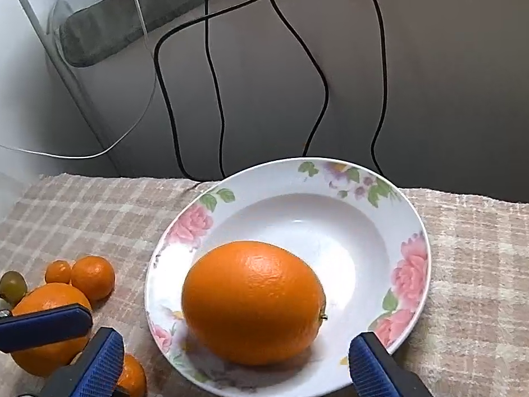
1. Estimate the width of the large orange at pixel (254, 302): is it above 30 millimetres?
yes
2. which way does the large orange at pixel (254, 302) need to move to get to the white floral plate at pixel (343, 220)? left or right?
right
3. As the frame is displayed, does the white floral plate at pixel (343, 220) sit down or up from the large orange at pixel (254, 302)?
up
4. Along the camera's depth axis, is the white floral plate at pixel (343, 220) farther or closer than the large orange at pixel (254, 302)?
farther
